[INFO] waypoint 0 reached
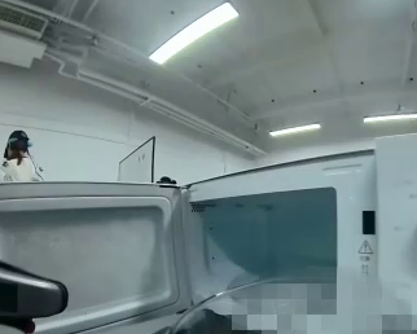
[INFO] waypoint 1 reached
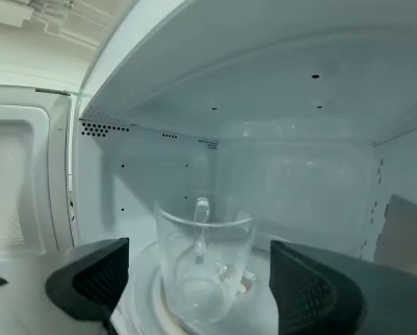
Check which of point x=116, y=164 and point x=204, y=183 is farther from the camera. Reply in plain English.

Point x=204, y=183 is farther.

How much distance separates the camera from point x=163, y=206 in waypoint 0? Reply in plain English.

The camera is 0.37 m from point x=163, y=206 in waypoint 0.

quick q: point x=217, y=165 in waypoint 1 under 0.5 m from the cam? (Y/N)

Y

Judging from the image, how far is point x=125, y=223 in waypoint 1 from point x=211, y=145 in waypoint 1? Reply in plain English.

Roughly 0.22 m.

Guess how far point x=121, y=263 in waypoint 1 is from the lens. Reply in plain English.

0.07 m from the camera.

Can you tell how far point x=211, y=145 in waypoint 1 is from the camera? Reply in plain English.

Depth: 0.33 m.

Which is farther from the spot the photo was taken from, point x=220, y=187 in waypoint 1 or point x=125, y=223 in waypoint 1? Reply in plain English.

Point x=220, y=187 in waypoint 1 is further.

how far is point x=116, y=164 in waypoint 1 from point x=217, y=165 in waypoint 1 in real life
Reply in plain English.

~0.22 m

